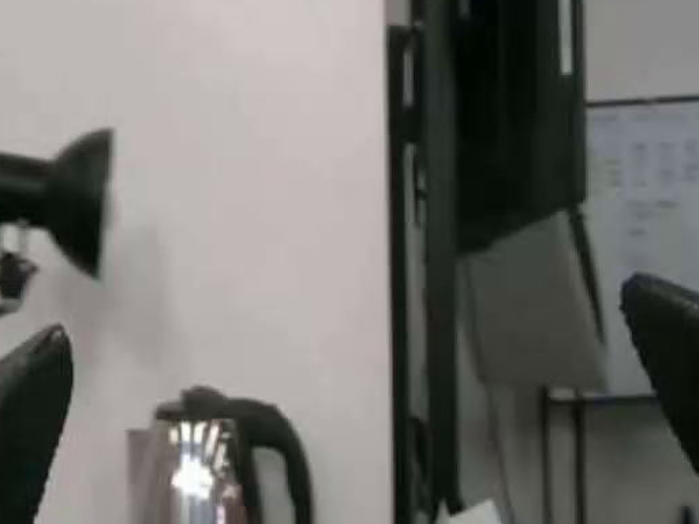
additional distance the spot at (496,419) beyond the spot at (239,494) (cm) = 220.9
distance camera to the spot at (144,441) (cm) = 69.1
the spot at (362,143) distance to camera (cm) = 82.0
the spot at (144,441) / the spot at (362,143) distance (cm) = 36.6
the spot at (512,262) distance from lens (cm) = 186.0
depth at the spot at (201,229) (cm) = 80.5
